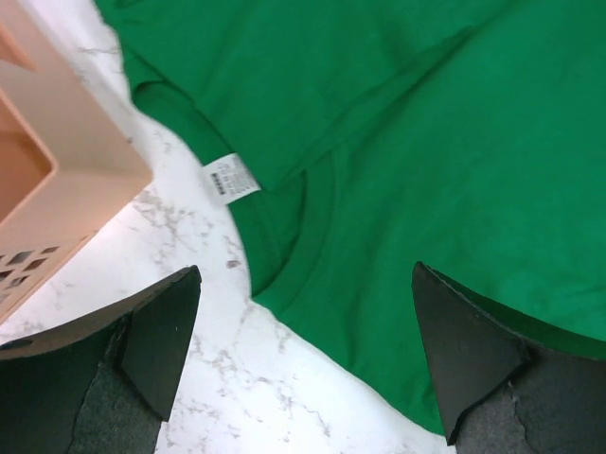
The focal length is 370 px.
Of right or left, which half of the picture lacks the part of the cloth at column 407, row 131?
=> Left.
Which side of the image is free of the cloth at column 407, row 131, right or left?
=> Left.
